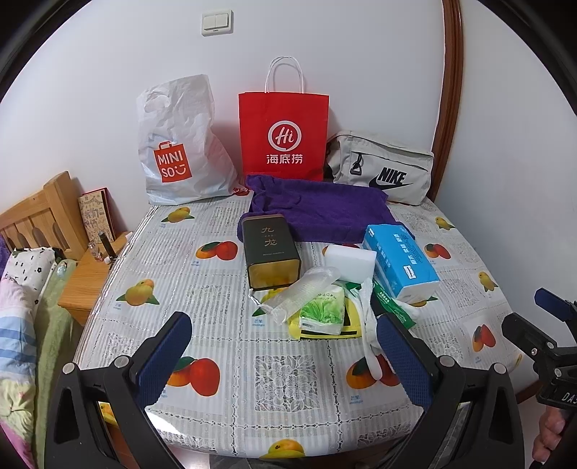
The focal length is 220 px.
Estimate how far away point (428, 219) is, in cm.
54.8
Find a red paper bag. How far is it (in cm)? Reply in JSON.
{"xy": [283, 127], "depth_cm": 50.1}
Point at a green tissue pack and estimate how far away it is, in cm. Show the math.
Position in the image: (321, 315)
Opposite edges: (304, 305), (344, 311)
Span in the image = sqrt((344 - 304)^2 + (311 - 305)^2) = 40 px
True span: about 5.0 cm
Depth = focal length * true span / span in the image = 220 * 5.0 / 40 = 27.5 cm
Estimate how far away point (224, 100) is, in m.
0.526
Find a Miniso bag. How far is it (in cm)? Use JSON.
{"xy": [187, 165], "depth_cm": 45.1}
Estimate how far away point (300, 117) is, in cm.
48.6
